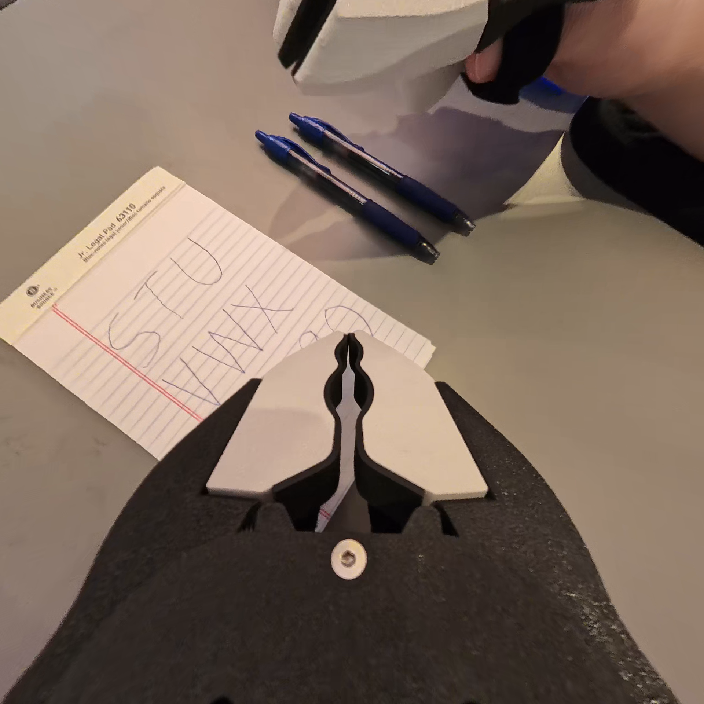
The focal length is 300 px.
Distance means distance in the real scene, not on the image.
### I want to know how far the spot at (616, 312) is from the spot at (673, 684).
That's roughly 0.179 metres.

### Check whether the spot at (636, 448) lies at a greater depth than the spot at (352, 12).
Yes.

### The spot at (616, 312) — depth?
Maybe 0.178 metres.

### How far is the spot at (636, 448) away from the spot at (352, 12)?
Roughly 0.223 metres.

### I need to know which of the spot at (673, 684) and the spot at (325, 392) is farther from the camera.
The spot at (673, 684).

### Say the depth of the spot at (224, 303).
Roughly 0.165 metres.

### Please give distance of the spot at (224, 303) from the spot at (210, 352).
It comes to 0.029 metres.

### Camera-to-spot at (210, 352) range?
Its depth is about 0.158 metres.

